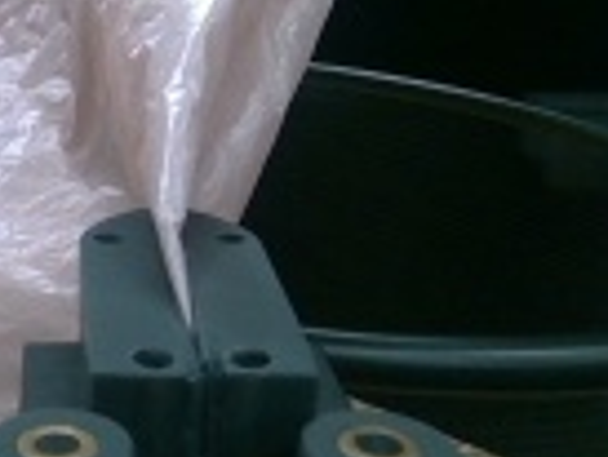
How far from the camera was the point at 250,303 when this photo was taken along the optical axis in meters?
0.096

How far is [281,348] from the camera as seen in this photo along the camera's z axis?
0.088m

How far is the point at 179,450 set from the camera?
83 mm

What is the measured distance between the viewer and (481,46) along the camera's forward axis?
1245 mm

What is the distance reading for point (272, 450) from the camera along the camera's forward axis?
0.084m

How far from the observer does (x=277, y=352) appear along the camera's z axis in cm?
8.7

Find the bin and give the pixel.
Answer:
[539, 259]

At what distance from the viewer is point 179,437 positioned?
0.271ft

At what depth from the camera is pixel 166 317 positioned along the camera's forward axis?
0.301 ft
